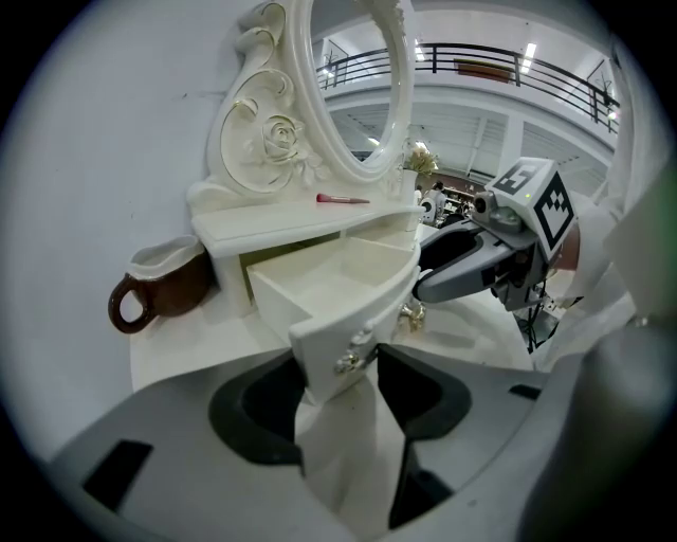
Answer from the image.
Operator: Is the point at column 355, row 176 nearer than 16 cm to the camera or not? Answer yes or no.
Robot: no
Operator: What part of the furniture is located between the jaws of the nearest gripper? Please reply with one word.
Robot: Drawer
Operator: How much extra distance from the camera does the point at column 307, row 203 have compared with the point at column 325, row 402 in cm?
Robot: roughly 15.7 cm
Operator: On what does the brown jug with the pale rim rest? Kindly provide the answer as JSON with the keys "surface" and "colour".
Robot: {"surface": "dressing table", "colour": "white"}
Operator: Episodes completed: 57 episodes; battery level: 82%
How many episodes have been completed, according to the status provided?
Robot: A total of 57 episodes have been completed.
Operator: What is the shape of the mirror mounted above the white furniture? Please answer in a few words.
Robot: An upright oval
Operator: What's the camera's distance to the spot at pixel column 354, row 360 in cm?
Robot: roughly 8.7 cm
